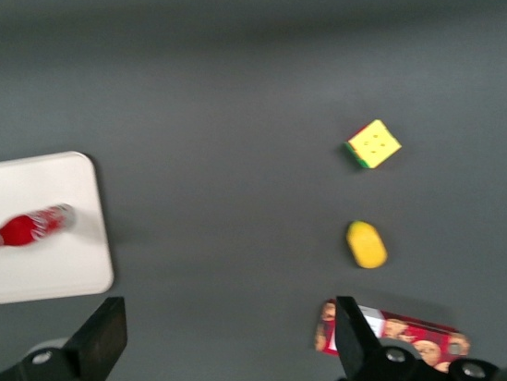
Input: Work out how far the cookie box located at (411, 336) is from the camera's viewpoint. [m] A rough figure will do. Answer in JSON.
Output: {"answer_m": 0.59}
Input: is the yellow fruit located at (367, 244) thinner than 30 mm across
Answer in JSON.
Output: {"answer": false}
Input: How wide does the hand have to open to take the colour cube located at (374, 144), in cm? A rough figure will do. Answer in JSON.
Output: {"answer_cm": 7}
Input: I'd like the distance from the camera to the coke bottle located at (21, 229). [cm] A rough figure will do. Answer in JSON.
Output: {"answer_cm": 51}
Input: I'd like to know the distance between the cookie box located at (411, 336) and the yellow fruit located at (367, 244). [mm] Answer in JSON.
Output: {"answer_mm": 176}
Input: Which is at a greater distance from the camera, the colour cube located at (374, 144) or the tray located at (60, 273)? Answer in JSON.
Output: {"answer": "tray"}
